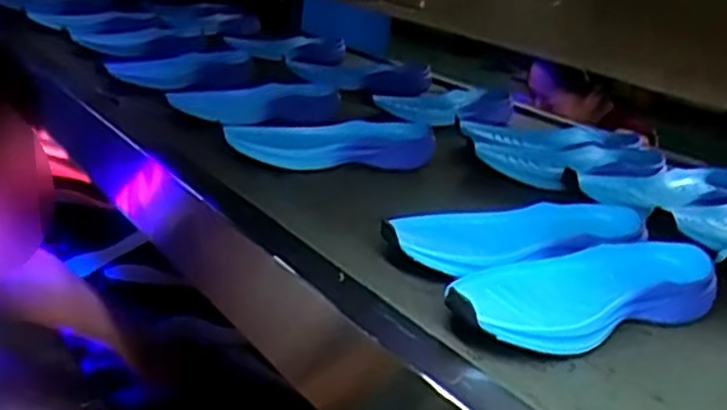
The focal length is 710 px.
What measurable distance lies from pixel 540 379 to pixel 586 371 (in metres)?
0.036

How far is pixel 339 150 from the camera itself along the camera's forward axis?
0.825 m

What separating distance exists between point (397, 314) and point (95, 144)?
57.8 cm

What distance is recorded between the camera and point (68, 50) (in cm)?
128.0

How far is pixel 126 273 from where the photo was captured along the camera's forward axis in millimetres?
1269

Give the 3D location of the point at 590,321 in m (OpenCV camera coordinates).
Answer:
(0.164, 0.084, 0.513)

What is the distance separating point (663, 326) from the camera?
57.3 cm

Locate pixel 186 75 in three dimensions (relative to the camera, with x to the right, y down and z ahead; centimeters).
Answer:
(-28.2, -20.7, 113.5)

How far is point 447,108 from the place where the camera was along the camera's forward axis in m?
1.155

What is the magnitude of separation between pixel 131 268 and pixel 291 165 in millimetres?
599

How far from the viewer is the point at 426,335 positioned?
507mm

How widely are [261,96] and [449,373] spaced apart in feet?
2.037

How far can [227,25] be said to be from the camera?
1784 mm

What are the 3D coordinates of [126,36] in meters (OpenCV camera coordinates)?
(-0.461, -0.327, 1.383)

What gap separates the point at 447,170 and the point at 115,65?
58.5cm

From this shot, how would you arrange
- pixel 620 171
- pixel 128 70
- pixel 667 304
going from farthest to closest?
pixel 128 70
pixel 620 171
pixel 667 304

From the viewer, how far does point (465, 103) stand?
3.882ft

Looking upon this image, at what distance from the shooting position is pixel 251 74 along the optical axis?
3.780 feet

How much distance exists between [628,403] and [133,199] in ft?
2.020

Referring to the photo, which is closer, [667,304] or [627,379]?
[627,379]

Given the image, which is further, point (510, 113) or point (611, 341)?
point (510, 113)

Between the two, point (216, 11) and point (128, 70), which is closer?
point (128, 70)

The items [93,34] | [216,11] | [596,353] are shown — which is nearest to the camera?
[596,353]
